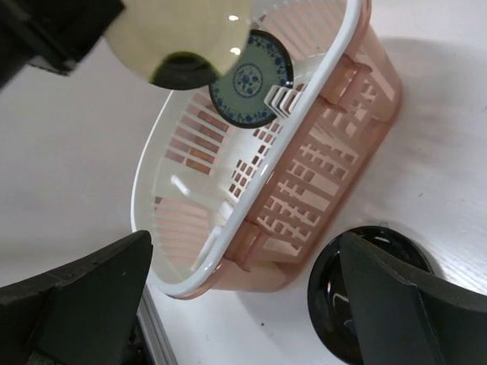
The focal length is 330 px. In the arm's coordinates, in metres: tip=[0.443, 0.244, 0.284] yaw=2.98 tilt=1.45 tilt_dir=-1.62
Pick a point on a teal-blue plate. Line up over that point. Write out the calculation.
Teal-blue plate: at (263, 66)
Going straight down, the gripper lands at: (439, 317)
Error right in the picture ≈ -0.132 m
Error up in the picture ≈ 0.385 m
Picture right, in the arm's axes = (cos(yaw), sin(yaw)) = (cos(2.98), sin(2.98)) = (-0.987, 0.161)
Picture up, in the arm's axes = (-sin(yaw), cos(yaw)) = (-0.161, -0.987)
Move = error right × picture right + error up × picture up = -0.132 × (-0.987, 0.161) + 0.385 × (-0.161, -0.987) = (0.068, -0.401) m
Target = tip + move = (0.443, 0.244) + (0.068, -0.401) = (0.511, -0.157) m
Length of the move = √(0.068² + (-0.401)²) = 0.407 m
Lined up already (within 0.02 m)? 0.407 ≥ 0.02, so no
